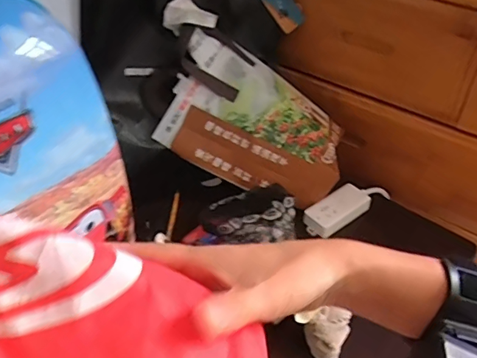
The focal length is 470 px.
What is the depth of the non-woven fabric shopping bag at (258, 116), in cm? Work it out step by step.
Edges: (179, 81), (337, 182)
Real size ≈ 33.0 cm
Size in the image = √((337 - 179)² + (182 - 81)²) = 188 px
Depth = focal length × real size / size in the image = 470 × 33.0 / 188 = 82.5 cm
